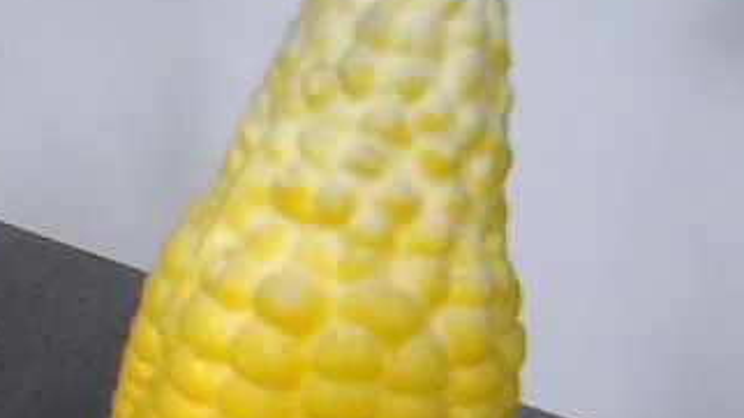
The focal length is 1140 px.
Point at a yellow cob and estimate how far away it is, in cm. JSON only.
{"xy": [317, 391], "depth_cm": 9.6}
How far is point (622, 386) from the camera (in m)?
0.616
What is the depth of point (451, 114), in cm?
9.7
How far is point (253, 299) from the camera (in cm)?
9.8
